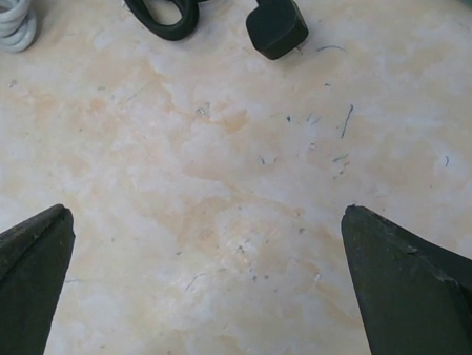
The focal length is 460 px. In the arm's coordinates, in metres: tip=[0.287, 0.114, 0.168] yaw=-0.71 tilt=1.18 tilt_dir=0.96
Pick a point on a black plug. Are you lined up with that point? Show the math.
Black plug: pixel (275, 22)
Spot straight below the gripper: (267, 253)
Error right in the image ≈ 0.014 m
Error up in the image ≈ 0.141 m
Image right, in the arm's axes = (cos(yaw), sin(yaw)) = (cos(-0.71), sin(-0.71)) = (0.758, -0.652)
Image up, in the arm's axes = (-sin(yaw), cos(yaw)) = (0.652, 0.758)
Move = error right × image right + error up × image up = 0.014 × (0.758, -0.652) + 0.141 × (0.652, 0.758) = (0.103, 0.098) m
Target = tip + move = (0.287, 0.114) + (0.103, 0.098) = (0.390, 0.212) m
Length of the move = √(0.103² + 0.098²) = 0.142 m
Lined up (within 0.02 m)? 0.142 ≥ 0.02, so no
